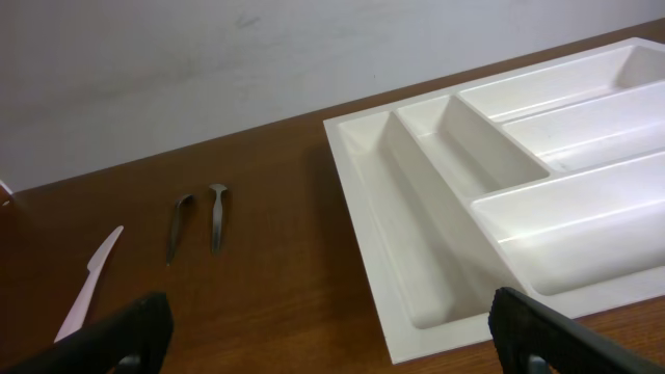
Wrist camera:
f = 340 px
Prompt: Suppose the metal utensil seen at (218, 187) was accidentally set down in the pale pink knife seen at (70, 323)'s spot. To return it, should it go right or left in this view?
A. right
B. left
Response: A.

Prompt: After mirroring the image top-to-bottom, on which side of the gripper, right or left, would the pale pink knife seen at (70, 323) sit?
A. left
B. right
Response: A.

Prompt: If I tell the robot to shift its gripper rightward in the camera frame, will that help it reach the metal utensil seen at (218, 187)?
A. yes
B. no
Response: B.

